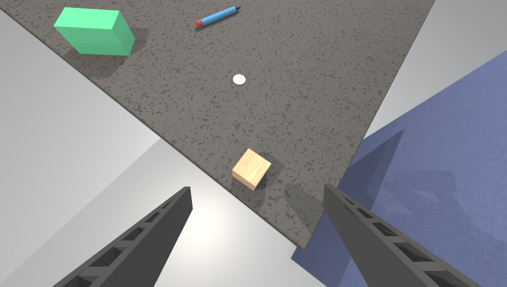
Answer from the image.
my fingertips and the cube at (250, 169): how far apart, in metres? Number only. 0.105
Give me the in-plane correction for aiming the gripper at the marker. (in metres) Number only. Count left and down as positive. +0.081, -0.229
How far must you still advance to be level with the block at (95, 31), in metres? Number only. 0.205
The coin sideways from the fingers: how far, in metres? Number only. Use signs: + is left. +0.029
Distance from the jaw tips to the coin along the approach axis, in metres? Number only. 0.231
How do I reposition the tool tip sideways and up or down so it's aimed at point (159, 63), in metres? Number only. Count left and down as positive. +0.174, -0.126
Shift needed to aim at the block at (95, 31), excluding any forward motion, in metres? Number only. Use signs: + is left and down. +0.251, -0.166
Left or right of the claw is point (67, 25)? left
